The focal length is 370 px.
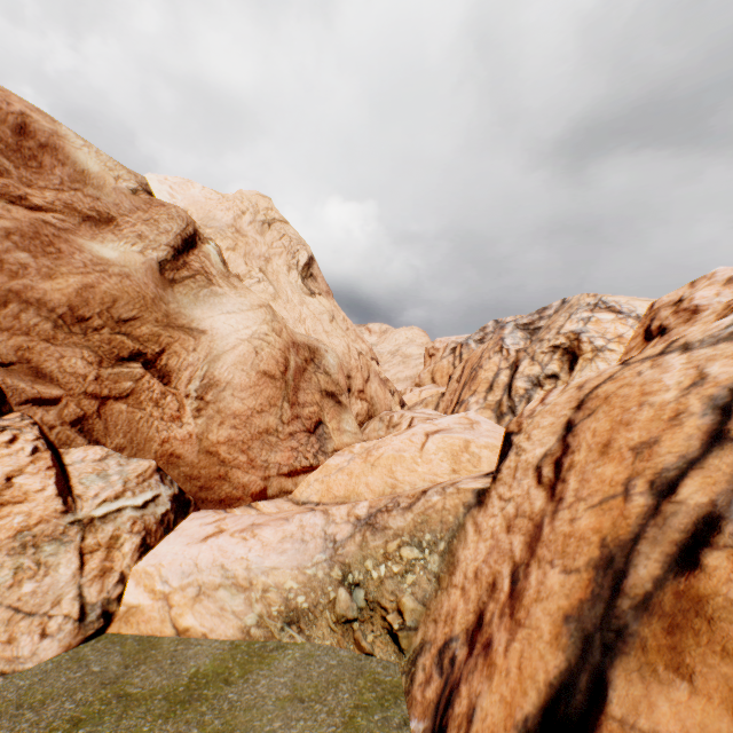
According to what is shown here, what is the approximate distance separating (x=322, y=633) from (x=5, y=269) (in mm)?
11930

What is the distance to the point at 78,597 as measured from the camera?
24.7 ft

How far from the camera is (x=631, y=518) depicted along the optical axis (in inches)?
152

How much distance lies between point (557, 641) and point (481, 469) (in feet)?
24.7

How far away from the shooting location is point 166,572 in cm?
847

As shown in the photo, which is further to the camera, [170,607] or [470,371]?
[470,371]

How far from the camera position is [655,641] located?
287 centimetres

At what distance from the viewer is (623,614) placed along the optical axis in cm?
328

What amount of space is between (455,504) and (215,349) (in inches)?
346

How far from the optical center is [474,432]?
1284 centimetres

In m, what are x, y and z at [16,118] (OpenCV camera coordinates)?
(-10.33, -7.32, 10.82)

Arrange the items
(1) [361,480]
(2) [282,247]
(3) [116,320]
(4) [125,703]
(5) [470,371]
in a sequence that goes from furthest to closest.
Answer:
1. (5) [470,371]
2. (2) [282,247]
3. (1) [361,480]
4. (3) [116,320]
5. (4) [125,703]

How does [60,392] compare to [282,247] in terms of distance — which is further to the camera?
[282,247]

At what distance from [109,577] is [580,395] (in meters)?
10.5

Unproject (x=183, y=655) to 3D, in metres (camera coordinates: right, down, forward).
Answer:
(-3.58, 5.67, 7.18)

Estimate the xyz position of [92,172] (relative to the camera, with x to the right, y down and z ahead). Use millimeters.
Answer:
(-8812, -6236, 11773)

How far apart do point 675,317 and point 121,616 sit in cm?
1362

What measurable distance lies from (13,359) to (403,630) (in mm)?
11370

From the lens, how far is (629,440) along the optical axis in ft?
15.4

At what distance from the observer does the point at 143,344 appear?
10.8 m

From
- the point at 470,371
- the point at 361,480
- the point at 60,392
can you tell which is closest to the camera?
the point at 60,392

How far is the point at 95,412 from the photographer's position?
10133 millimetres
